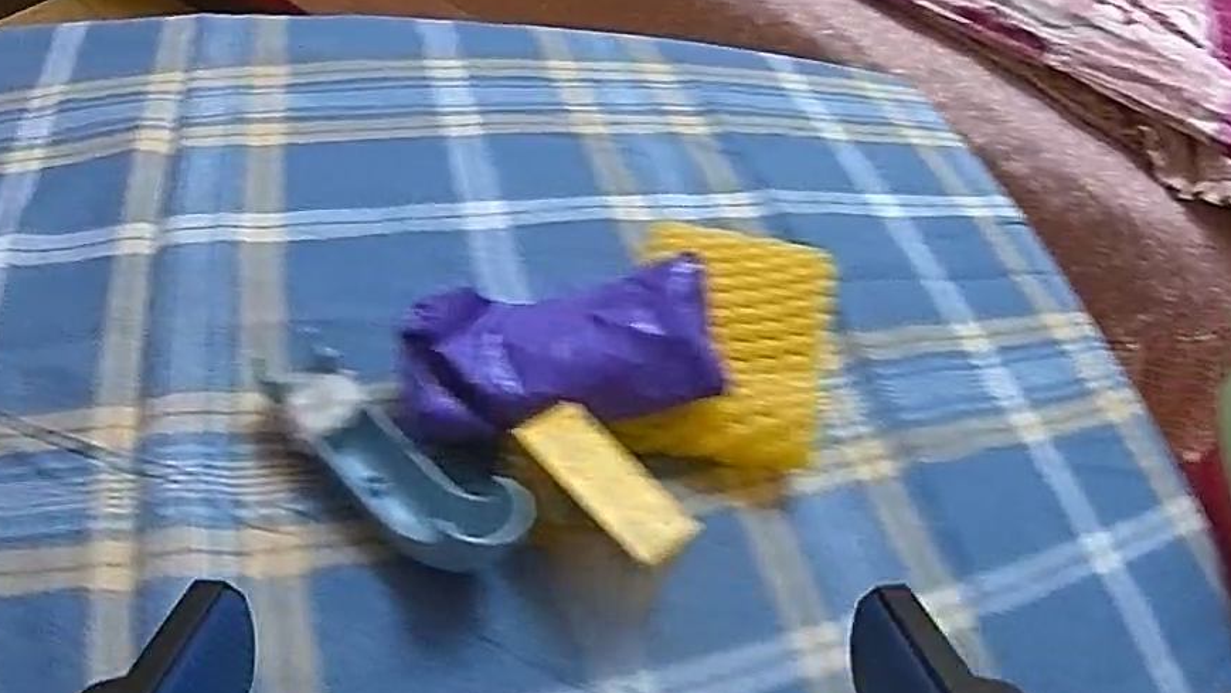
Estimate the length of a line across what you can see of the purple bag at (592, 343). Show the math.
Actual size: about 7.2 cm
Edge pixels: (400, 377), (707, 324)
Size in the image = sqrt((707 - 400)^2 + (377 - 324)^2) = 312 px
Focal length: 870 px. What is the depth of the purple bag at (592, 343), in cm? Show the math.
Depth = focal length * actual size / size in the image = 870 * 7.2 / 312 = 20.1 cm
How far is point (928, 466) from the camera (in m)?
0.228
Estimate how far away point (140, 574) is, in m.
0.168
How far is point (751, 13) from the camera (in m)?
0.702
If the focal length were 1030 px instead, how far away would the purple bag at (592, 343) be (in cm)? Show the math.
Depth = focal length * actual size / size in the image = 1030 * 7.2 / 312 = 23.8 cm
